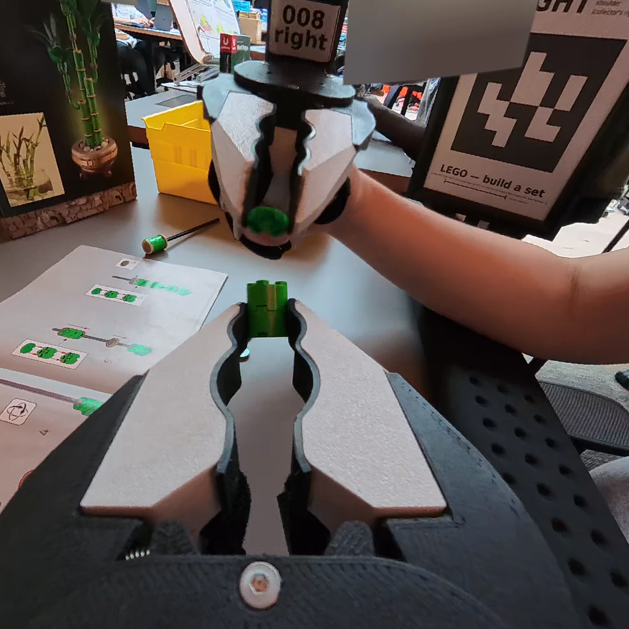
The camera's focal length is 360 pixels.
the spot at pixel (151, 453) distance from viewpoint (centimetres)	6.8
depth to the spot at pixel (321, 247) (centimetres)	50.4
the spot at pixel (173, 144) distance from viewpoint (centimetres)	49.6
the spot at pixel (344, 504) z-depth (centimetres)	6.5
